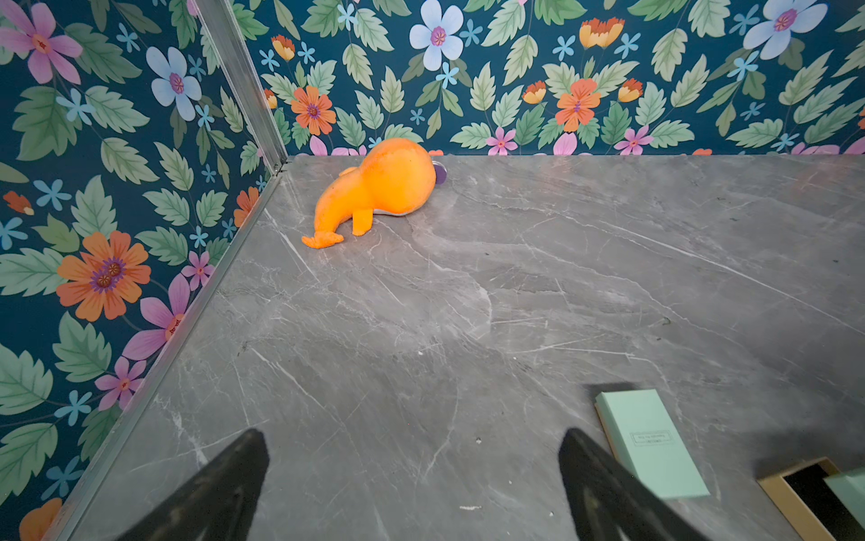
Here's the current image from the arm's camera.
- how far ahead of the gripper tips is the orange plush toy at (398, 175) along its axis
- around 38.4 cm
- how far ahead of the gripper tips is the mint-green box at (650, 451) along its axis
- around 10.2 cm
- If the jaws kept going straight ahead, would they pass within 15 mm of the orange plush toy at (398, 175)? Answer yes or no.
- no
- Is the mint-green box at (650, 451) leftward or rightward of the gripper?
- right
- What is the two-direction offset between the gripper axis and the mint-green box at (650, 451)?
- 19.6 cm right; 15.5 cm down
